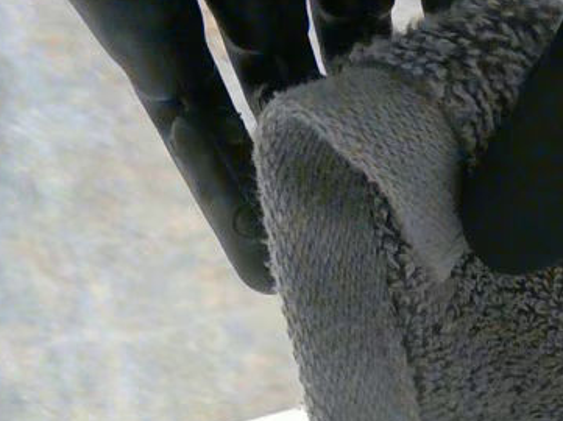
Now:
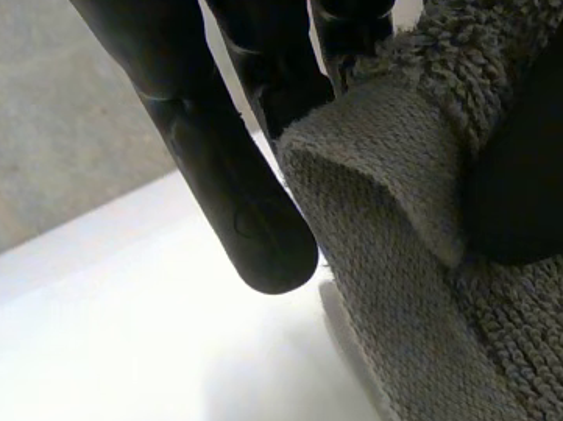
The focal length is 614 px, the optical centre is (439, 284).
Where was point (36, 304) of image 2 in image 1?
out of view
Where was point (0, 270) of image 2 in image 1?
out of view
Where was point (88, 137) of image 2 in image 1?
[163, 392]
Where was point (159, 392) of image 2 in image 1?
out of view
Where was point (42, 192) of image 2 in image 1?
out of view
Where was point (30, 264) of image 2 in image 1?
out of view
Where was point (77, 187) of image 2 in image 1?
out of view
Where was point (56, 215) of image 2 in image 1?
out of view
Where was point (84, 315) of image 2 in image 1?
out of view
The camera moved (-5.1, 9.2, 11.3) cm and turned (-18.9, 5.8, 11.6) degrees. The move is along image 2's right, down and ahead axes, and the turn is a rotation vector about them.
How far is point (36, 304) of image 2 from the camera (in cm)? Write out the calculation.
In image 1: out of view, so can't triangulate
Depth by eye ~ 39.0 cm
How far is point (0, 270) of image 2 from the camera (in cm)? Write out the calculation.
In image 1: out of view, so can't triangulate
Depth by eye ~ 47.6 cm
